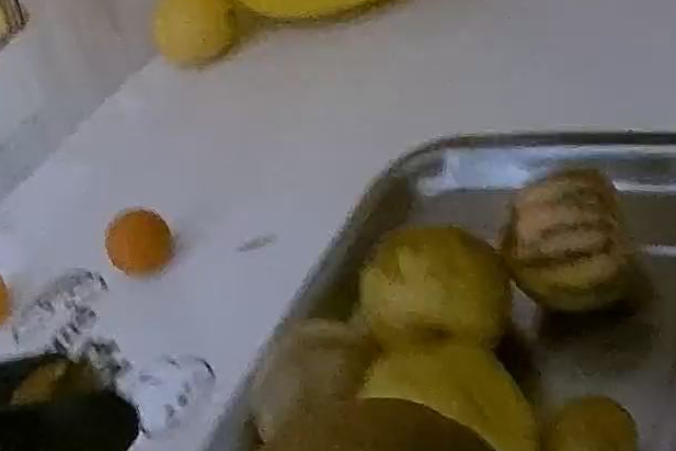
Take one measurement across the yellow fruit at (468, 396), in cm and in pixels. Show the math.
Actual span ≈ 4.9 cm
Endpoints: (386, 354), (536, 431)
Apparent span = √((536 − 386)² + (431 − 354)²) = 169 px
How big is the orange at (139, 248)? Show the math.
Actual span ≈ 3.3 cm
Endpoints: (139, 209), (139, 275)
Apparent span = 275 − 209 = 66 px
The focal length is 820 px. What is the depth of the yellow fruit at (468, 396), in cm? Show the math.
Depth = focal length × actual span / apparent span = 820 × 4.9 / 169 = 23.8 cm
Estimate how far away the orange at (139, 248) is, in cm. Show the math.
Depth = focal length × actual span / apparent span = 820 × 3.3 / 66 = 41.0 cm
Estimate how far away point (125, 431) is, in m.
0.188
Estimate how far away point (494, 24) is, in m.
0.441
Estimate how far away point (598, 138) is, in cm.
32.2
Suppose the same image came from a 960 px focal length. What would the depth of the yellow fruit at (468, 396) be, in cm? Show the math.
Depth = focal length × actual span / apparent span = 960 × 4.9 / 169 = 27.8 cm
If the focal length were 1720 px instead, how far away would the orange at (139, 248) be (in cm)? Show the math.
Depth = focal length × actual span / apparent span = 1720 × 3.3 / 66 = 86.0 cm
